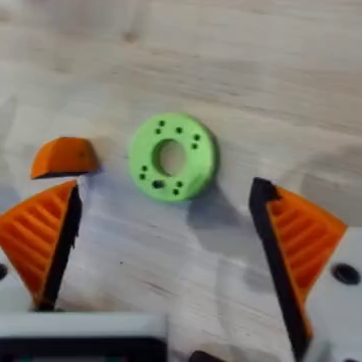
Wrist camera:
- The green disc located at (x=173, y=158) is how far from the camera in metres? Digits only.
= 0.374
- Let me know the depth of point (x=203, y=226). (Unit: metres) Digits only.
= 0.372
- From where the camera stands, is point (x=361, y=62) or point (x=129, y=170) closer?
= point (x=361, y=62)
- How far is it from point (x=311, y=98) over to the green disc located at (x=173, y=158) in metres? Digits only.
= 0.140
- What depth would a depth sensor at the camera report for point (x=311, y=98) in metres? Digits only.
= 0.337
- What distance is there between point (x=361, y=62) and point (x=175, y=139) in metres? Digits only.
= 0.175
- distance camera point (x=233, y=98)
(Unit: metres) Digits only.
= 0.357
